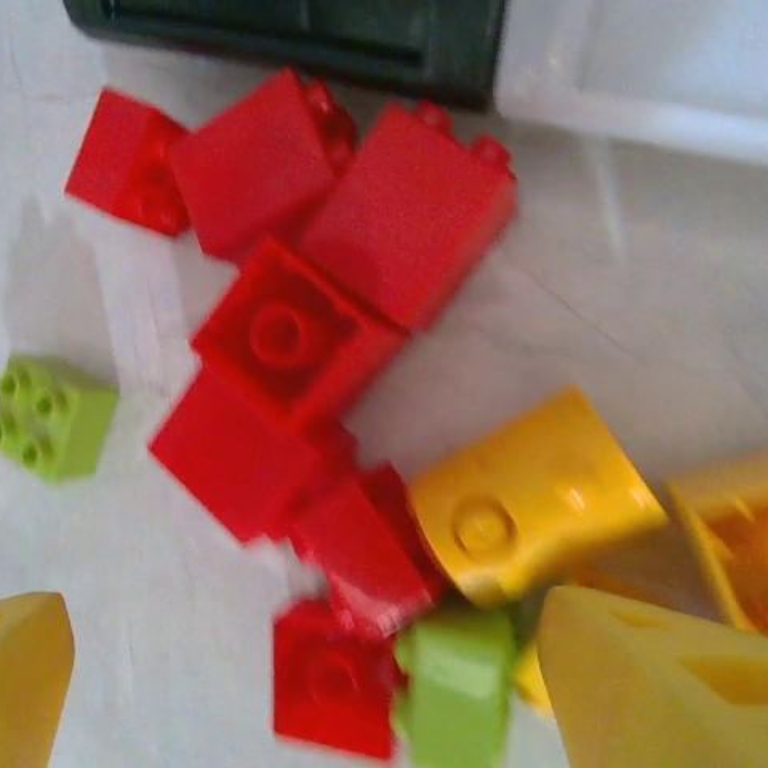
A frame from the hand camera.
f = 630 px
If a laser pointer held at the yellow-orange lego at pixel x=544, y=495 put its dot on the lime green brick at pixel x=50, y=423, in which direction across the image was it shining, left or right? left
Which way should I push the yellow-orange lego at pixel x=544, y=495 to get it closer to the lime green brick at pixel x=50, y=423: left or right, from the camera's view? left
With depth measured from the camera, does `depth(the lime green brick at pixel x=50, y=423) > depth(the yellow-orange lego at pixel x=544, y=495)` hold? yes
If a depth image from this camera shows near things brighter, would the lime green brick at pixel x=50, y=423 appear brighter than the yellow-orange lego at pixel x=544, y=495? no
